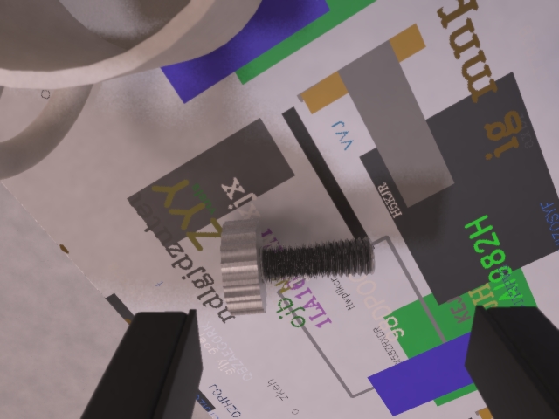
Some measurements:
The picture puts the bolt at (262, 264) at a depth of 0.163 meters.
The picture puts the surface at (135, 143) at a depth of 0.170 meters.
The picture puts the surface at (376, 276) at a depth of 0.195 meters.
